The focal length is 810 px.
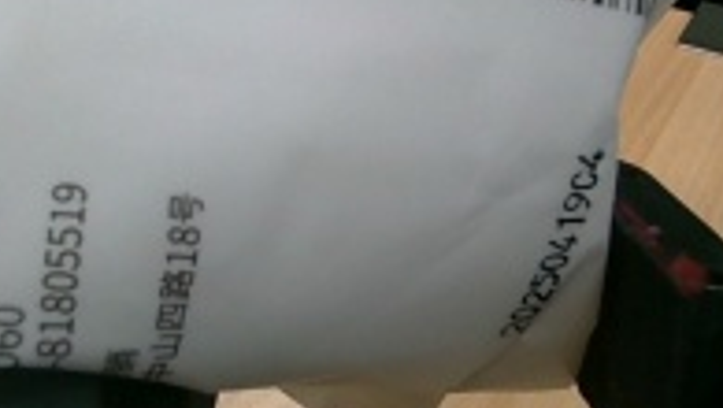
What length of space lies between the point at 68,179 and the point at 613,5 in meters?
0.047

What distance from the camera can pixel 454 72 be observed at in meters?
0.065

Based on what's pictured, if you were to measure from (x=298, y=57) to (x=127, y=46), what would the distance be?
0.042 ft

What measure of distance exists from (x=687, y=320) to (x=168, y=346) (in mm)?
43

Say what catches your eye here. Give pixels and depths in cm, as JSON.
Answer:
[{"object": "pouch", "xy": [83, 94], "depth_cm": 5.8}]

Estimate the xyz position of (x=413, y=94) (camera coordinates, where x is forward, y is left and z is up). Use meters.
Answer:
(0.064, -0.004, 0.009)

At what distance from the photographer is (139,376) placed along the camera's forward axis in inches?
2.50

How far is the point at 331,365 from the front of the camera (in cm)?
7.0

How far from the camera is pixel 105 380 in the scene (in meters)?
0.063

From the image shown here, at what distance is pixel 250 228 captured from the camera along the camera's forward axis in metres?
0.061

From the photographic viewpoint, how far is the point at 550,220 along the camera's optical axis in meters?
0.071

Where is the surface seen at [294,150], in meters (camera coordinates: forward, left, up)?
(0.061, 0.005, 0.004)

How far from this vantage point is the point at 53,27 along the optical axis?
2.29 inches

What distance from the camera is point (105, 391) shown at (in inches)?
2.45

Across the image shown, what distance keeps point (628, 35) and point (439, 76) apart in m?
0.018
